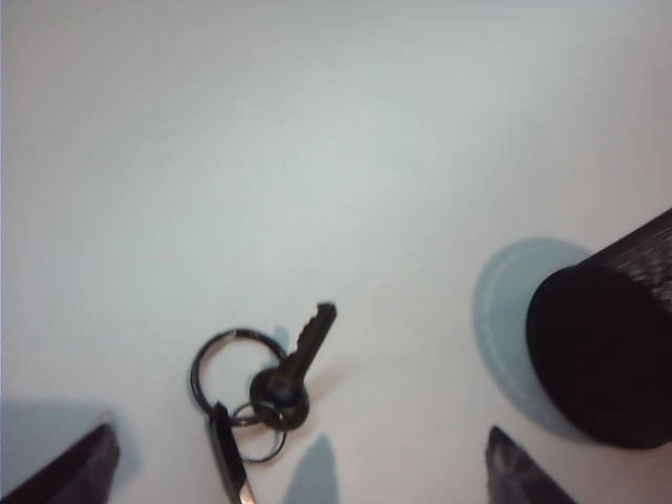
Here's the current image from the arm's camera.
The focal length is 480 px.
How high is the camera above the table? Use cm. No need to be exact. It's 18 cm up.
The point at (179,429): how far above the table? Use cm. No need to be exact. It's 0 cm up.
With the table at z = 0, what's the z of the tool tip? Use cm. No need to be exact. The tips are 8 cm up.
